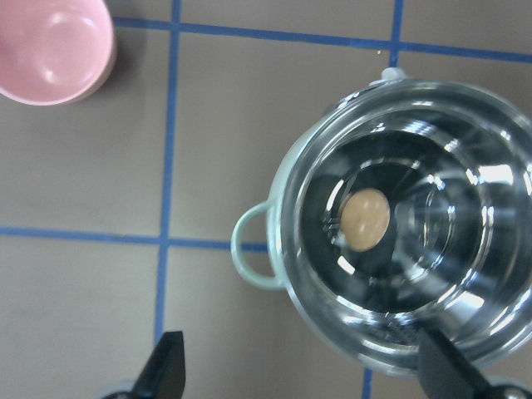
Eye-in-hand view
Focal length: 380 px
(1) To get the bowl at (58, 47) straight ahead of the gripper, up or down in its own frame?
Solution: Move the gripper up.
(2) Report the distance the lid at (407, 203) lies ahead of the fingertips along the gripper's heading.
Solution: About 24.2 cm, forward only.
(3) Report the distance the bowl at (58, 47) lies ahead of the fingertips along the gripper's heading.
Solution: About 26.8 cm, forward only.
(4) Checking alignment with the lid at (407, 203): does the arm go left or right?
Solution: I'd say right.
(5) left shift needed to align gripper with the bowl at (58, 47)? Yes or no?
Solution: yes
